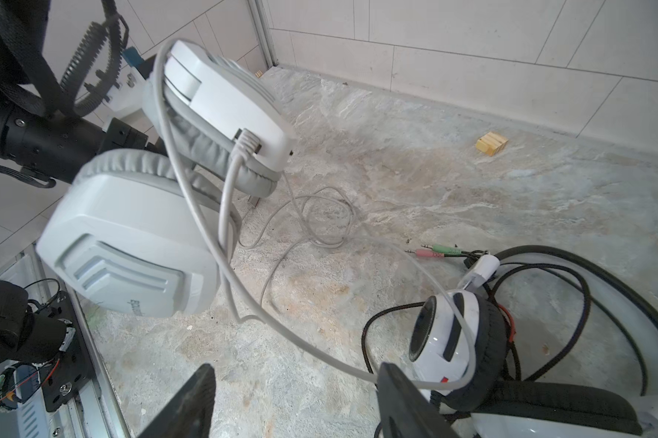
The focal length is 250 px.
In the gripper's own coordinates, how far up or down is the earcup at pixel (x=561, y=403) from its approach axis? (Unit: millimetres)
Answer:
It's 83mm down in the gripper's frame.
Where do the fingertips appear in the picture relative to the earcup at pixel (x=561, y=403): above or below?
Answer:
In the picture, the fingertips are above the earcup at pixel (x=561, y=403).
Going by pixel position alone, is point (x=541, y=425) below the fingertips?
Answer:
Yes.
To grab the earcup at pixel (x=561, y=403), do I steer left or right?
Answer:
The answer is right.
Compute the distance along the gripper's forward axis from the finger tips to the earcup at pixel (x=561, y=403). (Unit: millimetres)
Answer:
Still 40mm.
